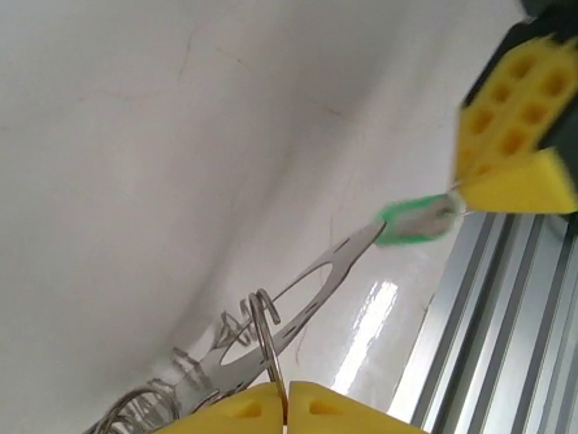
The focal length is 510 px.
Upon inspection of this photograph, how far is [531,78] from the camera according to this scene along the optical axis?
184 mm

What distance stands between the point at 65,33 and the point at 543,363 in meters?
0.381

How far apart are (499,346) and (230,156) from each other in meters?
0.220

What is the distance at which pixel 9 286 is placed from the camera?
9.95 inches

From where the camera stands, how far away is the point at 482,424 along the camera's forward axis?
32.3cm

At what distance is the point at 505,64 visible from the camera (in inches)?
7.72

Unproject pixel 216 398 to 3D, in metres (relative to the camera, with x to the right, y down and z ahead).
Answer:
(-0.038, 0.095, 0.266)

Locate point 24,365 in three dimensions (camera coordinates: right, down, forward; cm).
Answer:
(-12.9, 7.3, 24.4)

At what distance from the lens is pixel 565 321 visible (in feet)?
1.219

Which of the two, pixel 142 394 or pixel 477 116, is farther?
pixel 142 394

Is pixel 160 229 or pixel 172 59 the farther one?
pixel 172 59

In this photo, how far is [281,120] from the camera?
341 millimetres

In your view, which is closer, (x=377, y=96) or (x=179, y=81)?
(x=179, y=81)

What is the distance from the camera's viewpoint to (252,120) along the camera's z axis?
0.334 meters

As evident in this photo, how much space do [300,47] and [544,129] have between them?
9.01 inches

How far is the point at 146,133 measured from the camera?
1.000 ft

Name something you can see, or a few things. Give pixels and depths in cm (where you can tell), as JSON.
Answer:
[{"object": "thin wire ring", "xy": [276, 364]}, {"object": "keys", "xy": [414, 220]}, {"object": "flat slotted metal strip", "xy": [311, 287], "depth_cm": 31.0}]

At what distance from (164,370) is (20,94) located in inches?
6.91
